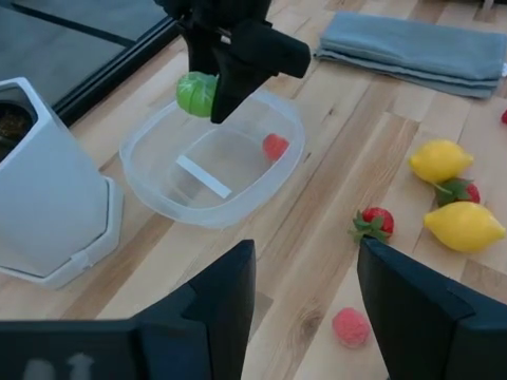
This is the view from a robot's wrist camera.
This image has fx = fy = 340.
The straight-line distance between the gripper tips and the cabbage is 10 in.
